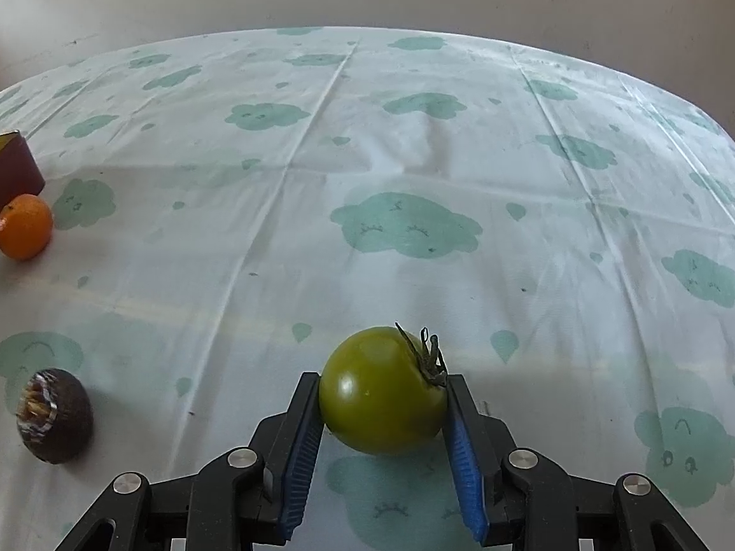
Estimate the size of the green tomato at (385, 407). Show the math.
Actual span ≈ 3.6 cm
Edge pixels: (337, 346), (417, 447)
Span in the image = sqrt((417 - 337)^2 + (447 - 346)^2) = 129 px
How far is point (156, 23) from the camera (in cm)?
79.8
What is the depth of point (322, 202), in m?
0.197
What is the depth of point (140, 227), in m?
0.182
